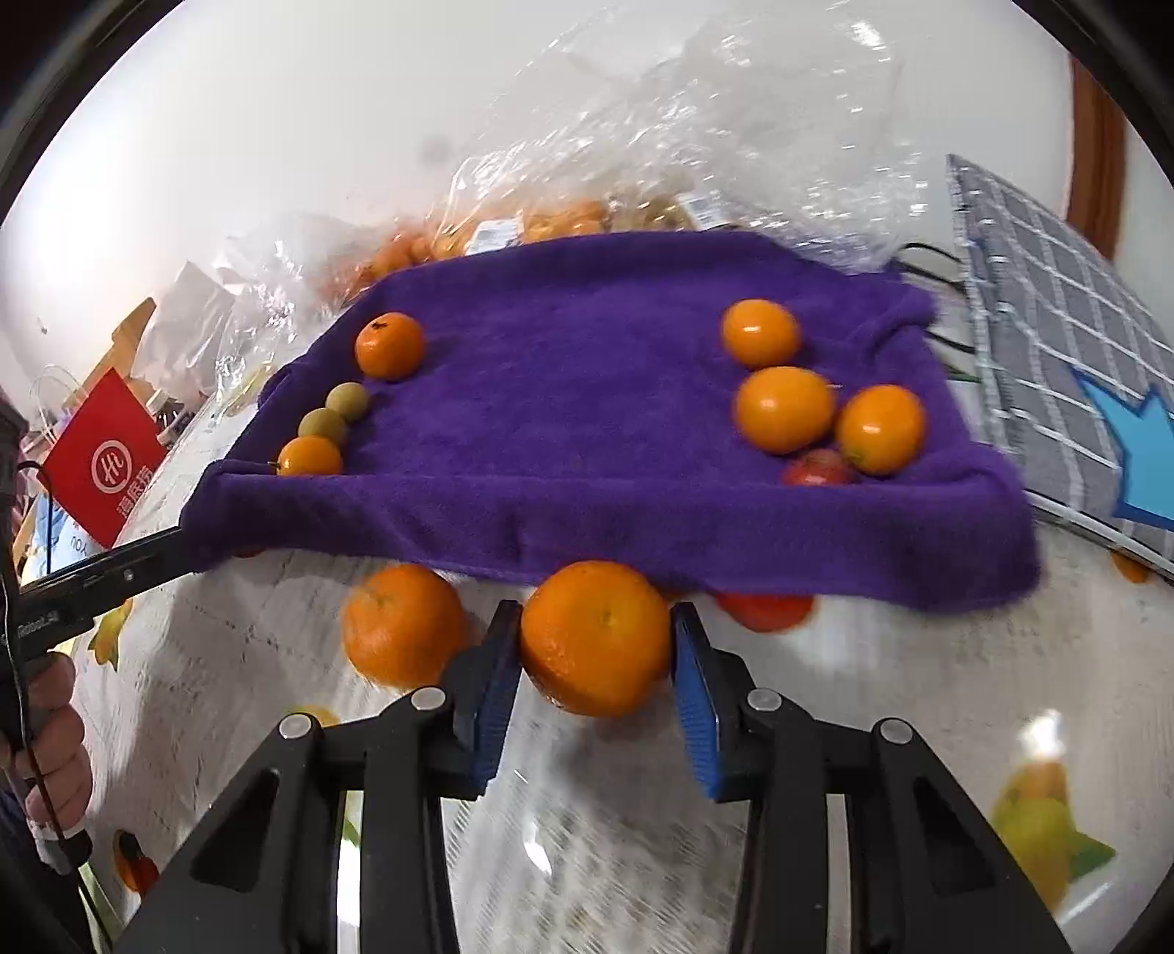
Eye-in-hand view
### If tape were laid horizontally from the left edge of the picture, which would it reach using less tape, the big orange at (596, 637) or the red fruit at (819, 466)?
the big orange

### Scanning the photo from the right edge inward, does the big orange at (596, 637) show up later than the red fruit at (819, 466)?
yes

